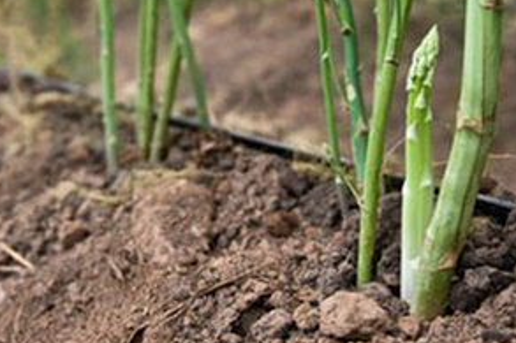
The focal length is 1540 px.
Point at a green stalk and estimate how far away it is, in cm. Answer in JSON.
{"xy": [418, 164], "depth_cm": 87.5}
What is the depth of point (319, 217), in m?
1.041
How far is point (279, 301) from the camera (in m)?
0.935
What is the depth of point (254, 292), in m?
0.946
